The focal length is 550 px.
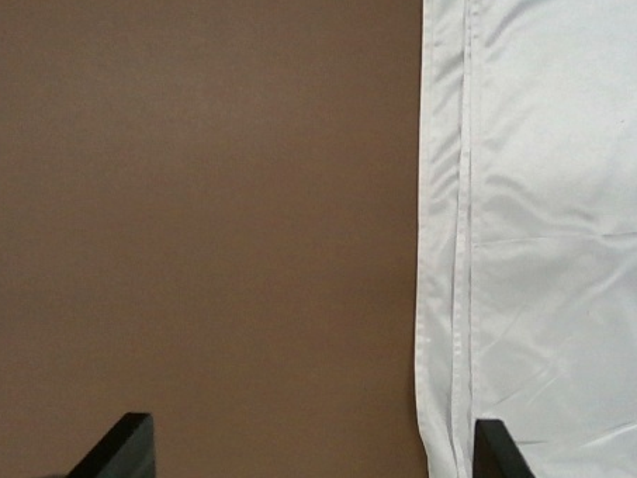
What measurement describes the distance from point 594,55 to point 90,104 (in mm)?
531

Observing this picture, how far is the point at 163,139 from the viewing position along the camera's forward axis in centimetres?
59.3

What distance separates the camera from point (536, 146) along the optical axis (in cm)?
56.6

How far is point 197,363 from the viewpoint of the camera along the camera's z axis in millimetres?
640

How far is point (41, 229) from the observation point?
24.43 inches

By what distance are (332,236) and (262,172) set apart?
4.08 inches

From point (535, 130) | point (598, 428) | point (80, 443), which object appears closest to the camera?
point (535, 130)

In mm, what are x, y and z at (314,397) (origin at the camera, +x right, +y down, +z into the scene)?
(-4, 185, 640)

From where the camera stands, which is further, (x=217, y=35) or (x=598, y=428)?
(x=598, y=428)

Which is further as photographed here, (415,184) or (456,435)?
(456,435)

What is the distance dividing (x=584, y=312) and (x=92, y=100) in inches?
23.08

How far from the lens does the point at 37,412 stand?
2.184ft

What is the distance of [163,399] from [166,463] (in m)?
0.084

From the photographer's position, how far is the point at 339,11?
556 mm

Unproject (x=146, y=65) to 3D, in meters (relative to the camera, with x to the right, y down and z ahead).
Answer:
(-0.179, -0.182, 0.579)

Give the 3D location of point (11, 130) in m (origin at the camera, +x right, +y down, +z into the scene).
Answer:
(-0.329, -0.117, 0.601)

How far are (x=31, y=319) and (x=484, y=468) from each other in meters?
0.629

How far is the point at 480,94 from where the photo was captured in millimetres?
560

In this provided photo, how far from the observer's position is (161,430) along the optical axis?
2.167ft

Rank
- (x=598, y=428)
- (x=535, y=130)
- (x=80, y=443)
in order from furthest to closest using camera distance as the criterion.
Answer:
(x=80, y=443)
(x=598, y=428)
(x=535, y=130)

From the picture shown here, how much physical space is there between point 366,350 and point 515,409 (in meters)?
0.188

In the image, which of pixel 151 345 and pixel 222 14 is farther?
pixel 151 345

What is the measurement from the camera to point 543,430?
62.4 centimetres
